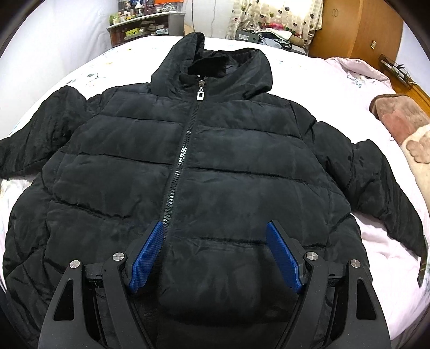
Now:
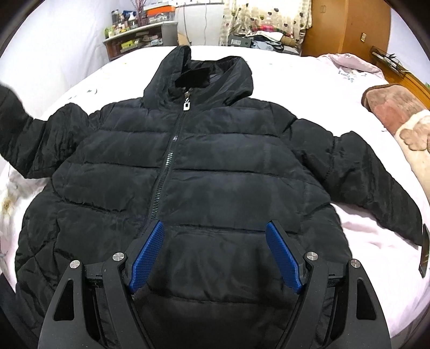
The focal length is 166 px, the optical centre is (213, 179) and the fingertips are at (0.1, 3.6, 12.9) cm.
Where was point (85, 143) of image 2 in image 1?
[81, 129]
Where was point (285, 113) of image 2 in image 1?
[305, 113]
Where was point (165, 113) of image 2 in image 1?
[176, 102]
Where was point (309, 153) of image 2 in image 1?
[333, 160]
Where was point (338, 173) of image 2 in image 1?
[359, 183]
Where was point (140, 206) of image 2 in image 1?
[148, 212]
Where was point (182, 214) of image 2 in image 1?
[201, 225]
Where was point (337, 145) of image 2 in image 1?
[356, 153]
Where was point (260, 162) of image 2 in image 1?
[285, 166]
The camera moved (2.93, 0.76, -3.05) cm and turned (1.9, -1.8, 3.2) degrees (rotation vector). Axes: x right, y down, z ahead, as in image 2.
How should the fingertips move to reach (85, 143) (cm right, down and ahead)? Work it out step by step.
In image 1: (81, 129)
Lens distortion: too large to triangulate
Depth by eye ≈ 22.2 cm
Right of the camera ≈ -22.6 cm
Down from the camera ≈ -6.5 cm
Offset = (right, down, depth) - fingertips = (-22.6, -6.5, 22.2) - (0.1, 3.6, 12.9) = (-22.7, -10.1, 9.3) cm
Is that point where the fingertips would close? no
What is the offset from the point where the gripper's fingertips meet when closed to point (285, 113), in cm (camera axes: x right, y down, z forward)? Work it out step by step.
In image 1: (305, 113)
Lens distortion: too large to triangulate
Depth by eye ≈ 27.7 cm
Right of the camera ≈ 13.8 cm
Down from the camera ≈ -12.7 cm
Offset = (right, down, depth) - fingertips = (13.8, -12.7, 27.7) - (0.1, 3.6, 12.9) = (13.7, -16.3, 14.8) cm
Is that point where the fingertips would close? no
